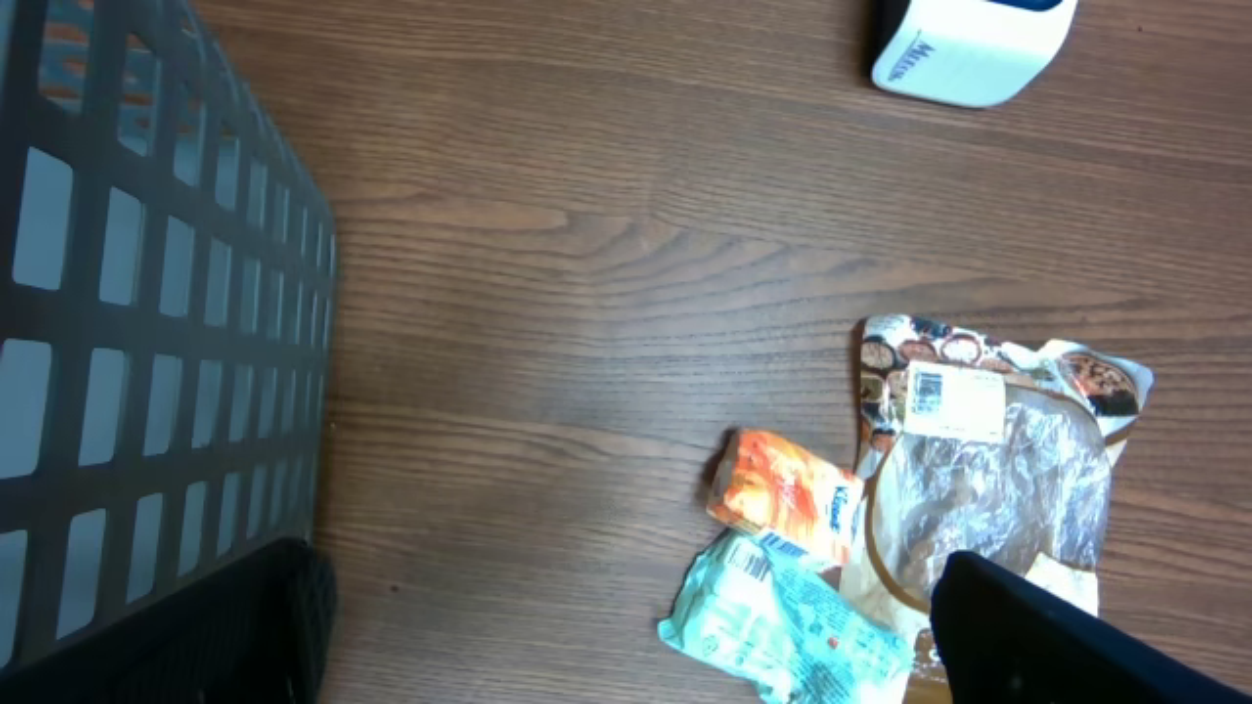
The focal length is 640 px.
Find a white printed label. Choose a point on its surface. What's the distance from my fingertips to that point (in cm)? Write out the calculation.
Where the fingertips would meet: at (622, 577), depth ≈ 9.5 cm
White printed label: at (953, 397), depth ≈ 34.2 cm
Ahead = object depth - fingertip depth = 34.2 - 9.5 = 24.7 cm
Right of the fingertips ≈ 17.6 cm
Down from the fingertips ≈ -0.9 cm
Total distance = √(ahead² + right² + down²) = √(24.7² + 17.6² + (-0.9)²) = 30.3 cm
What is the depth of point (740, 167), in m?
0.379
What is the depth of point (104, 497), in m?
0.149
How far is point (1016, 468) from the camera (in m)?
0.333
